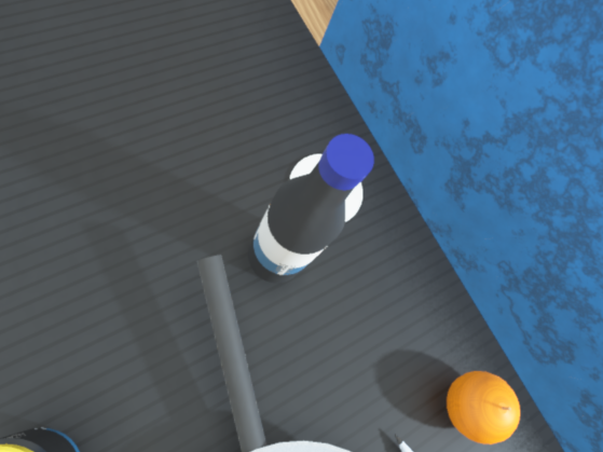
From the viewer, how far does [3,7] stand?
1.633 ft

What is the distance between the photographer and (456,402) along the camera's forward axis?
441 mm

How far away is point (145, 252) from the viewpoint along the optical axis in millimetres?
451

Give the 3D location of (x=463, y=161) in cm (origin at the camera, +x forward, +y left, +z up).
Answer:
(91.4, -32.4, 13.0)

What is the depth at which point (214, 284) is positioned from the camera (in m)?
0.387

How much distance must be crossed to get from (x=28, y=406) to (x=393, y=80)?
2.916 feet

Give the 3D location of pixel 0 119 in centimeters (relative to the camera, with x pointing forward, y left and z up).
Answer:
(45.7, 30.8, 10.9)

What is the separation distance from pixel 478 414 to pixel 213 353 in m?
0.256

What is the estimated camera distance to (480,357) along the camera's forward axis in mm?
505

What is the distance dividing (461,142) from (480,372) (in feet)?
1.833

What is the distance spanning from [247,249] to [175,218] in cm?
8.2

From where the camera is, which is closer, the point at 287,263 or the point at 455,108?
the point at 287,263

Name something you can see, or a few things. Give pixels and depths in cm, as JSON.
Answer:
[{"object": "bottle", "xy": [309, 210], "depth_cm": 31.9}]

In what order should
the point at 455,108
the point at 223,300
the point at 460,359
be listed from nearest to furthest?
1. the point at 223,300
2. the point at 460,359
3. the point at 455,108

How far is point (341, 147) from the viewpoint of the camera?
10.73 inches

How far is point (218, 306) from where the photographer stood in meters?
0.386

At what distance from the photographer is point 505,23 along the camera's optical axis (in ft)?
2.359

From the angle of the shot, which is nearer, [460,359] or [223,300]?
[223,300]
